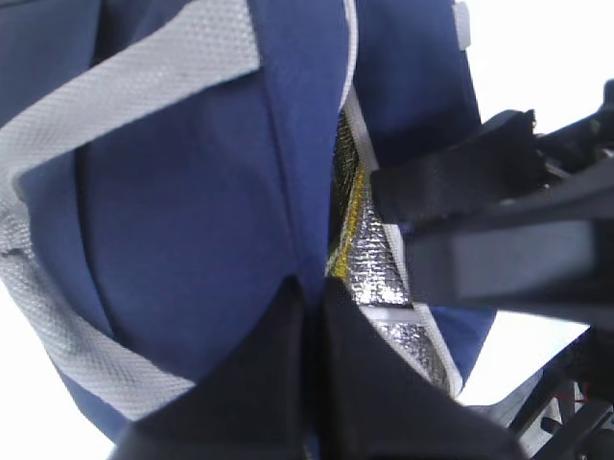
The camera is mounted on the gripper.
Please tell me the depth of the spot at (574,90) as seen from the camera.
19.0 inches from the camera.
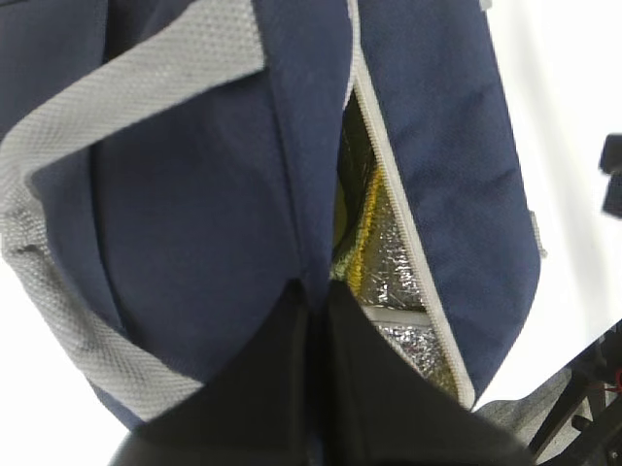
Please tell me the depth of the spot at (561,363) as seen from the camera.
20.1 inches from the camera.
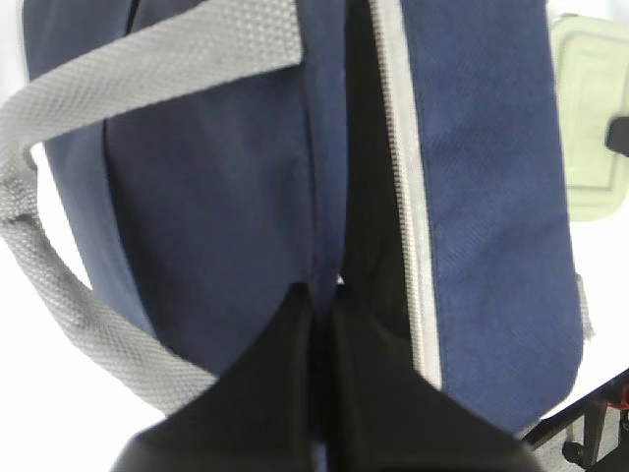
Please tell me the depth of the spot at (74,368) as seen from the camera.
11.6 inches from the camera.
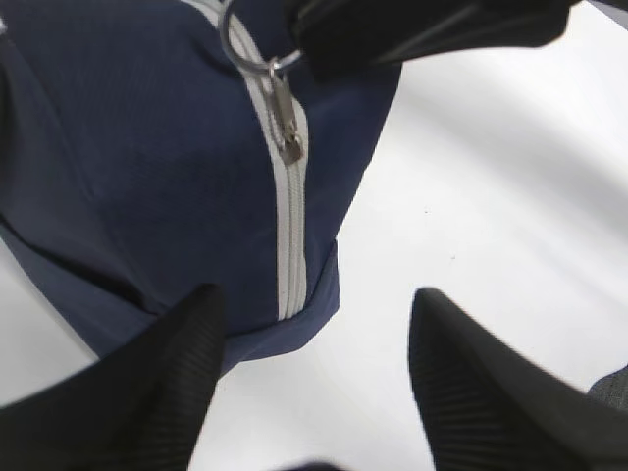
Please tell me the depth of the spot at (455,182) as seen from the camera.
17.3 inches from the camera.
